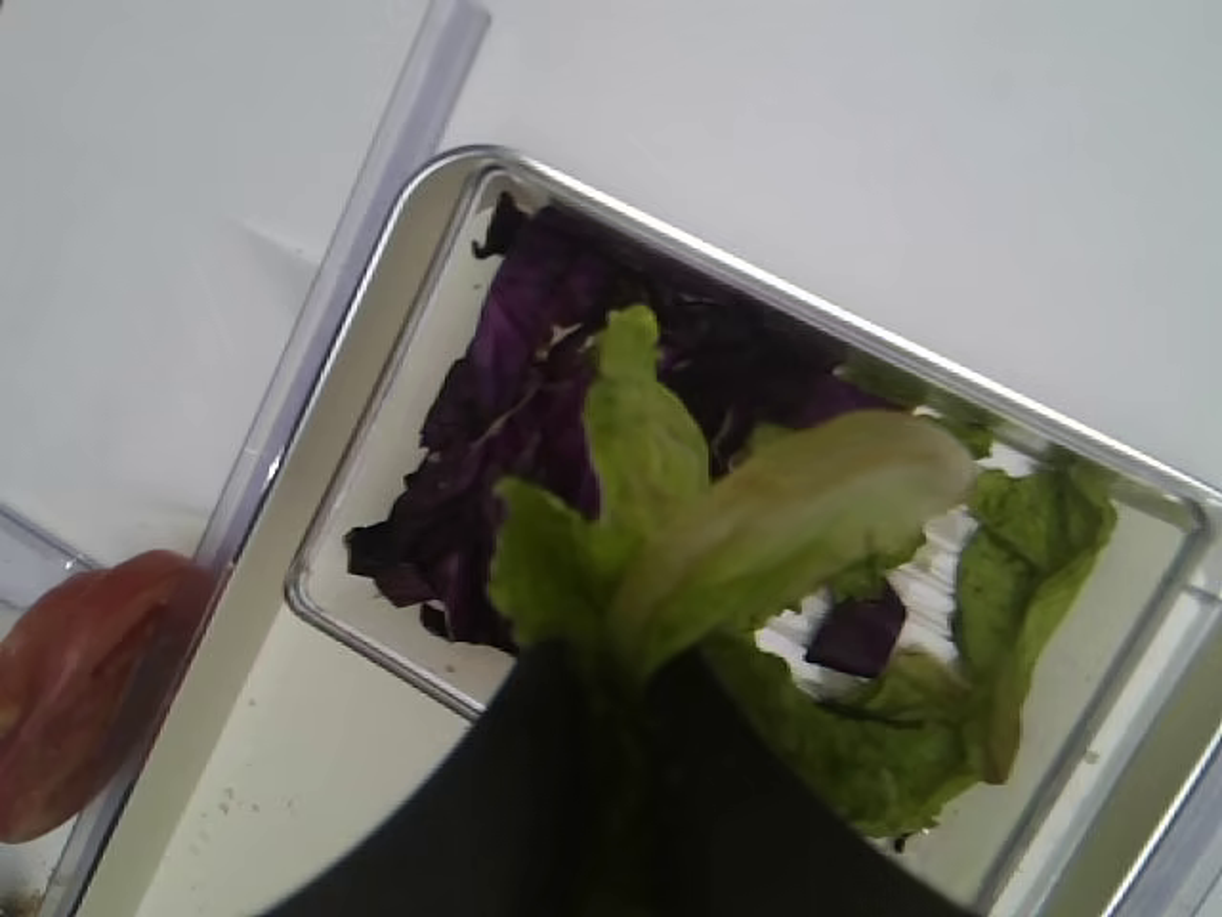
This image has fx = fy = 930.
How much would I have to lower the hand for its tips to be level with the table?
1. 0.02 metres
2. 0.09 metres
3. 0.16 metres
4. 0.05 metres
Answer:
3
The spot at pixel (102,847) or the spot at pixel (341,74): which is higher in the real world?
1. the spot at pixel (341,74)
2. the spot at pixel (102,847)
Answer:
2
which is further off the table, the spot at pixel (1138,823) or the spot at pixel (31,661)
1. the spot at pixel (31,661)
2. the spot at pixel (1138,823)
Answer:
1
